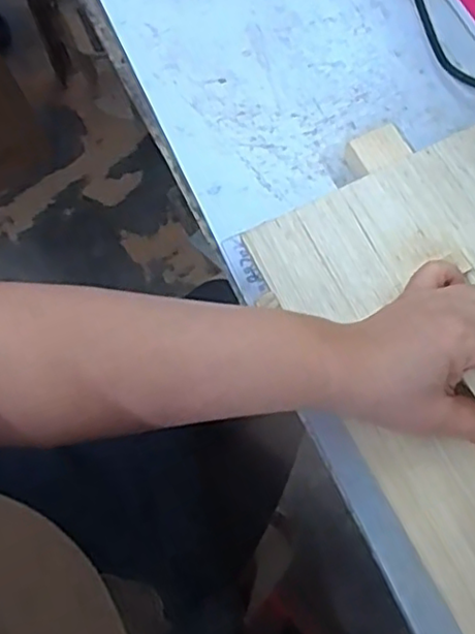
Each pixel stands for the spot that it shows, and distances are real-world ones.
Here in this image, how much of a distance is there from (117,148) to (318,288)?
92.9 centimetres

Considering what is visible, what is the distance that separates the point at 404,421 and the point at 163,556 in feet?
0.64

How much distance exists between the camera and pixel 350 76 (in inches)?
19.56

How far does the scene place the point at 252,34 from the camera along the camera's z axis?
51.2 cm

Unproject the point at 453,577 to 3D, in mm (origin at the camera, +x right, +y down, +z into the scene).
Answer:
(114, 133, 366)

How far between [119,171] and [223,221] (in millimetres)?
839

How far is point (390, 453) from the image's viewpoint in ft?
1.24

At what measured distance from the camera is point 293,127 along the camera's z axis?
483 millimetres

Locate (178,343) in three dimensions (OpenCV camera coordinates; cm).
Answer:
(-2.6, 1.0, 32.7)

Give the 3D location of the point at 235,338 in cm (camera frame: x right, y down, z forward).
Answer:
(0.1, 0.8, 33.4)

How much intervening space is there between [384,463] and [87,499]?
196 millimetres

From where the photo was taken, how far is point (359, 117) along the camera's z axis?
484mm

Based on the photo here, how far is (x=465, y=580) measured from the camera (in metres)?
0.36

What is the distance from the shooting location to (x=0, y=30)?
4.325 feet

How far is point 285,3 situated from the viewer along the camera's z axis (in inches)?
20.45

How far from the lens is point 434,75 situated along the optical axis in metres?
0.49

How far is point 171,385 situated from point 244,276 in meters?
0.14

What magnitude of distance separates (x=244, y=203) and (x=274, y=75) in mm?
111
